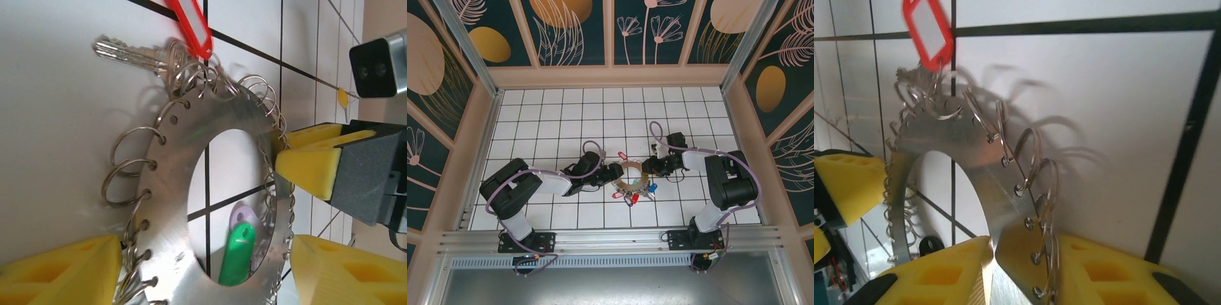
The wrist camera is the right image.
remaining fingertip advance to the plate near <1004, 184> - 1.3cm
